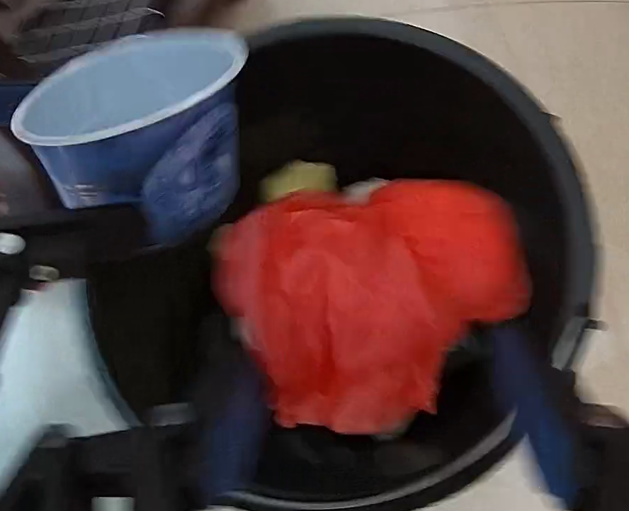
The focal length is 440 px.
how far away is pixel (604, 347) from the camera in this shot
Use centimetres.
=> 35.0 centimetres.
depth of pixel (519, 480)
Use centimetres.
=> 33.3 centimetres.
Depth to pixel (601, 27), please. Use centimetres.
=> 46.0 centimetres.
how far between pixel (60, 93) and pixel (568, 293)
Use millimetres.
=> 218 millimetres.
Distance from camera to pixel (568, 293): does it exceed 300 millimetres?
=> No.
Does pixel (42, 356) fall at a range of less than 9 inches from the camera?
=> No.
